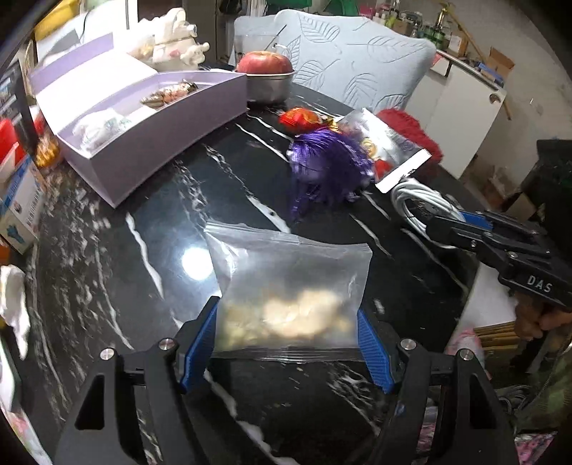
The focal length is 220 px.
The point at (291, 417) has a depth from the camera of 3.6in.
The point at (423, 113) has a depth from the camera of 41.9in.
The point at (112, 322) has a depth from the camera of 4.2in.
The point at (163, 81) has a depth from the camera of 10.8in.
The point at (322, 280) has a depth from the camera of 4.0in.
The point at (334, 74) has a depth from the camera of 15.5in.
